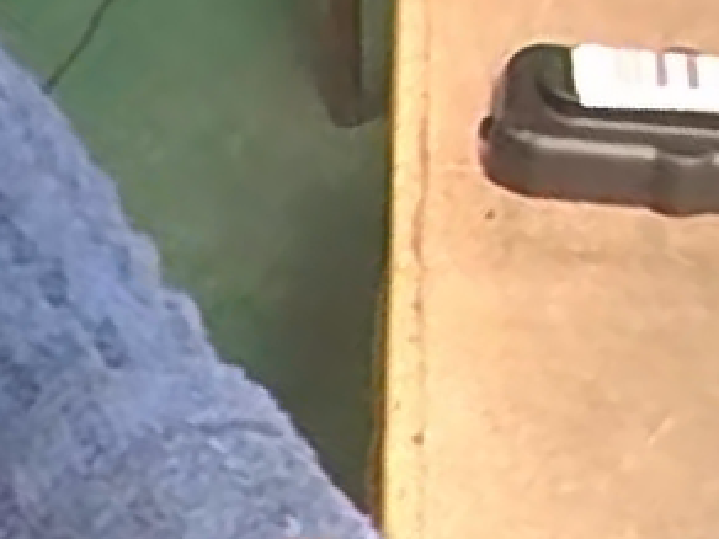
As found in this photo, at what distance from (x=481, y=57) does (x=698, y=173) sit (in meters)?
0.085

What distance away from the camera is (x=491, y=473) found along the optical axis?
1.280ft

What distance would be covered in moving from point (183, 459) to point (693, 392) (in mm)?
215

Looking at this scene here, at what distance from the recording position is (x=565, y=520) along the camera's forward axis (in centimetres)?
38.2

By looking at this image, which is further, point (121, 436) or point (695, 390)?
point (695, 390)

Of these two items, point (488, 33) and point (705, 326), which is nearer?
point (705, 326)

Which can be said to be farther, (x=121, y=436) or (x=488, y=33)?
(x=488, y=33)

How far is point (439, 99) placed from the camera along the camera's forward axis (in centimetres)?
48.0

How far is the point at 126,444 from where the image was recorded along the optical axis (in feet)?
0.749

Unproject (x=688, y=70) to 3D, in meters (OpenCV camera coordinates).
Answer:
(0.096, -0.058, 0.447)

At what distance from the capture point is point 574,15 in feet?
1.659

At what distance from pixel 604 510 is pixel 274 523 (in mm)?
183

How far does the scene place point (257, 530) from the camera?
8.42 inches

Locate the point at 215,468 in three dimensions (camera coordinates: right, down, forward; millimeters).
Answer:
(-21, 29, 225)

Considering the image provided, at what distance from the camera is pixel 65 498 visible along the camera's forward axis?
0.225 m

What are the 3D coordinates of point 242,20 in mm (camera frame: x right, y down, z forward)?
(-138, -293, 1799)

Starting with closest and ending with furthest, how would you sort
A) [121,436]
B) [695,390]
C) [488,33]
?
[121,436]
[695,390]
[488,33]

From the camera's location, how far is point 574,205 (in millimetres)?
453

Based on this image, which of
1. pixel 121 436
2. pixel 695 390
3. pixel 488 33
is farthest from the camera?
pixel 488 33

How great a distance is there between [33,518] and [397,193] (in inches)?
9.73

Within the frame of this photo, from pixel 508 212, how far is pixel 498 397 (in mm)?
68

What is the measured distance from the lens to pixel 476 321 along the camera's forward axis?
0.424 m
